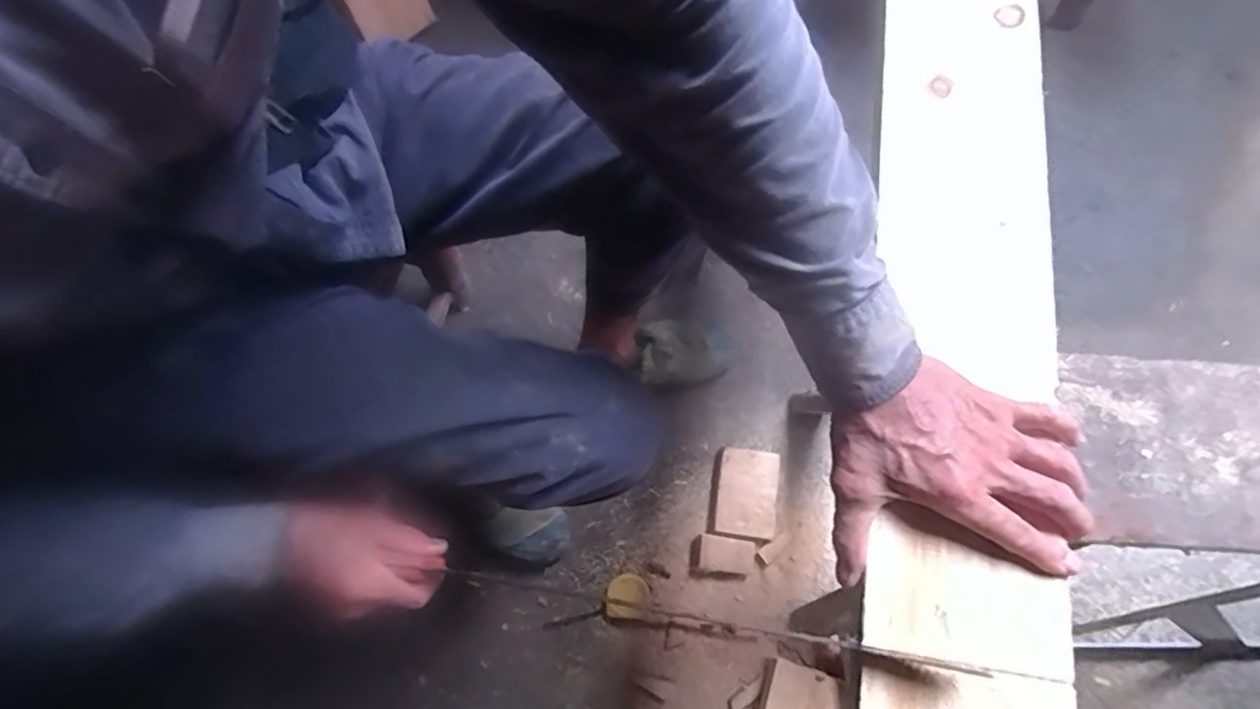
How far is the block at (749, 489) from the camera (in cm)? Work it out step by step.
Endpoints: (745, 448), (745, 540)
Physical size ~ 13.1 cm
Apparent size = 540 - 448 = 92 px
Focal length ~ 580 px
Depth = focal length * physical size / apparent size = 580 * 13.1 / 92 = 82.6 cm
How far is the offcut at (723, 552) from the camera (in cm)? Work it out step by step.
Endpoints: (691, 547), (754, 557)
Physical size ~ 8.8 cm
Apparent size = sqrt((754 - 691)**2 + (557 - 547)**2) = 64 px
Depth = focal length * physical size / apparent size = 580 * 8.8 / 64 = 79.8 cm
